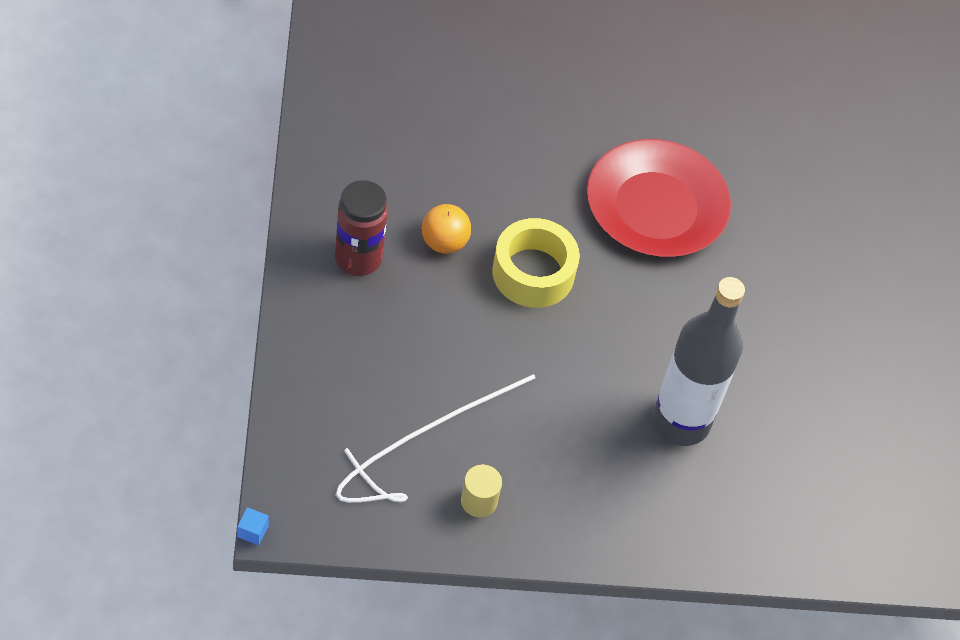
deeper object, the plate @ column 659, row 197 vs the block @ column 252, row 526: The plate
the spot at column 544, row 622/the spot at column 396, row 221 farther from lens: The spot at column 544, row 622
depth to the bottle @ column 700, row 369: 2.30 m
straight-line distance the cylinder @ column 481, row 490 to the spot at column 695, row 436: 0.29 m
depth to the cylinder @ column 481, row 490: 2.33 m
